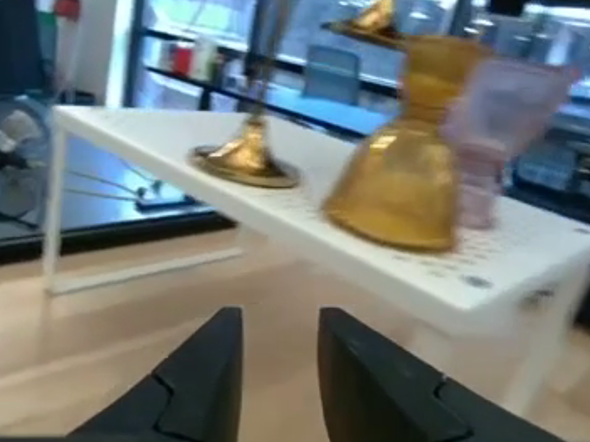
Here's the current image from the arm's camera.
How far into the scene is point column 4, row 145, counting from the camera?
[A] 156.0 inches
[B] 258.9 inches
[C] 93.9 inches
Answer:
C
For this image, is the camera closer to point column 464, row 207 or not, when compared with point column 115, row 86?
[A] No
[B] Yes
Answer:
B
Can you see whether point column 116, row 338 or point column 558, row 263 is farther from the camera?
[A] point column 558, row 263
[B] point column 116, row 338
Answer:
B
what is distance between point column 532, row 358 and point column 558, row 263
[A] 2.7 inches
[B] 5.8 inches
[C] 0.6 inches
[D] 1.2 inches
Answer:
B
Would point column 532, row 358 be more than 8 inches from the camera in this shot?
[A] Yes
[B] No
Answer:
A
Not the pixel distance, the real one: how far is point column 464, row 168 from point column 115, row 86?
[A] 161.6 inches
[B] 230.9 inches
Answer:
A
